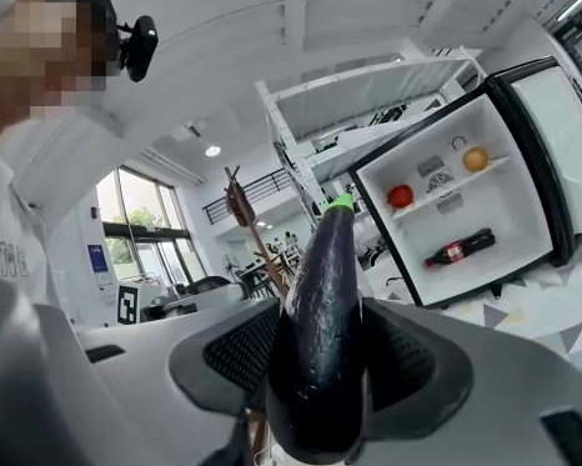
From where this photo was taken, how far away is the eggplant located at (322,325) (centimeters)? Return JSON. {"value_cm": 9}
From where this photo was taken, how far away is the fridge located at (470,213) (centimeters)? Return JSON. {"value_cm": 45}
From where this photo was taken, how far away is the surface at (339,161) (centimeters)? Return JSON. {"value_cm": 99}
